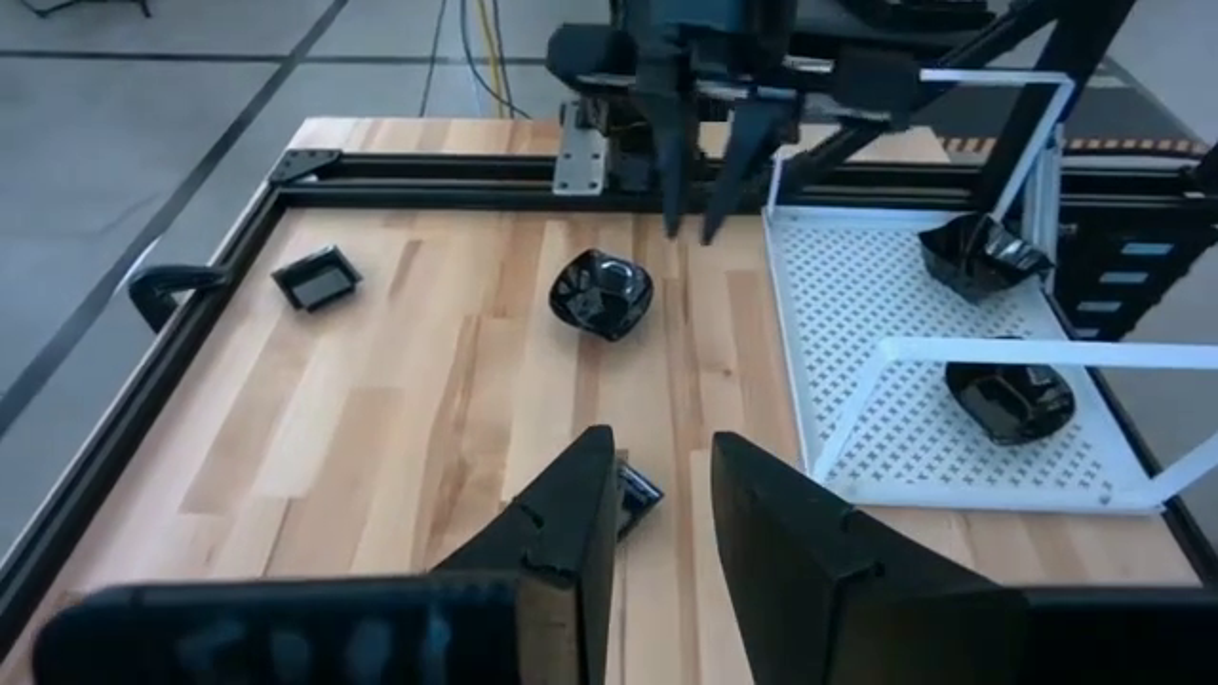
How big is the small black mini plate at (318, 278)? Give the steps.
Real span ≈ 5.9 cm
Edge pixels: (286, 295), (349, 264)
Apparent span = sqrt((349 - 286)^2 + (295 - 264)^2) = 70 px
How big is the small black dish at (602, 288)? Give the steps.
Real span ≈ 8.1 cm
Edge pixels: (560, 276), (644, 312)
Apparent span = sqrt((644 - 560)^2 + (312 - 276)^2) = 91 px
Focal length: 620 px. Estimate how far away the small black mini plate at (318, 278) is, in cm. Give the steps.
Depth = focal length * real span / apparent span = 620 * 5.9 / 70 = 52.3 cm
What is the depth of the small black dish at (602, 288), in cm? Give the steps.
Depth = focal length * real span / apparent span = 620 * 8.1 / 91 = 55.2 cm
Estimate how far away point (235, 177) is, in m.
2.183
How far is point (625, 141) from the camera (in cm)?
58.6
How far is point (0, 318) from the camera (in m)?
1.734
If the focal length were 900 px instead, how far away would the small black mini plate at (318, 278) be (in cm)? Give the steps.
Depth = focal length * real span / apparent span = 900 * 5.9 / 70 = 75.9 cm
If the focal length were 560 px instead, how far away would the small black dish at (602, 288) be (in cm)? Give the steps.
Depth = focal length * real span / apparent span = 560 * 8.1 / 91 = 49.8 cm
